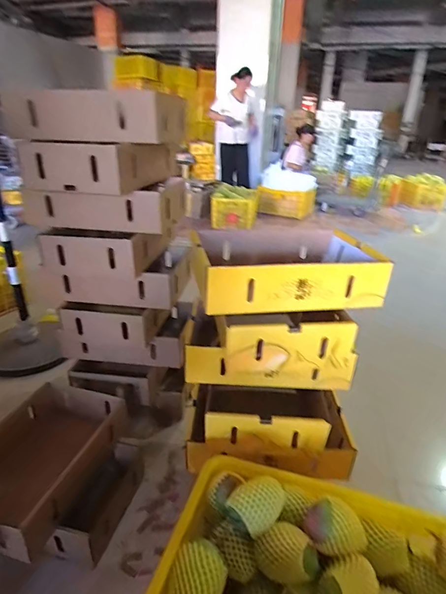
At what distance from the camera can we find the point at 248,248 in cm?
108.1

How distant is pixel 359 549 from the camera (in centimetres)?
64.7

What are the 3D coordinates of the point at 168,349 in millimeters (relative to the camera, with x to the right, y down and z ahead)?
(-174, 169, 1190)

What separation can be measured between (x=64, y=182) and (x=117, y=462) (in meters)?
0.773

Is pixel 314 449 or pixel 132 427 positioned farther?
pixel 132 427

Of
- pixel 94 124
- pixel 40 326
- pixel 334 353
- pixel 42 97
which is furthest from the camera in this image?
pixel 40 326

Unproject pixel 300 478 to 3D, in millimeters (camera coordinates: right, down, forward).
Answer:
(155, 366, 749)

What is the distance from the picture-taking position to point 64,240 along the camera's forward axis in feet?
3.185

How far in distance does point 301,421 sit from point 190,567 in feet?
1.250

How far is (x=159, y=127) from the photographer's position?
97.6cm

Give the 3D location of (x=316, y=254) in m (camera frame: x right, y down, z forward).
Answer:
(0.278, -0.125, 1.105)

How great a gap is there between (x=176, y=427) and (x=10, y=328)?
3.045 feet

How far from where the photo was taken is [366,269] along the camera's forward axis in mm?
831

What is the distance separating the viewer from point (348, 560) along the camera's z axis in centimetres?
61.7

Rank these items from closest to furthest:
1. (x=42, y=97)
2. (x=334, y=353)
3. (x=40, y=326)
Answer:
(x=334, y=353)
(x=42, y=97)
(x=40, y=326)

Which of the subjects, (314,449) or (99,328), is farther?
(99,328)

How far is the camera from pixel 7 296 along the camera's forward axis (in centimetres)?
182.6

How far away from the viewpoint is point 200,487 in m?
0.725

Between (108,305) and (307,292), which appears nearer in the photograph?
(307,292)

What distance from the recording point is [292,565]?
61.1 cm

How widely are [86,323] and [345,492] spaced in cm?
80.2

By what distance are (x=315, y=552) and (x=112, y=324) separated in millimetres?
750

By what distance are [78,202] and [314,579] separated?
94.7cm
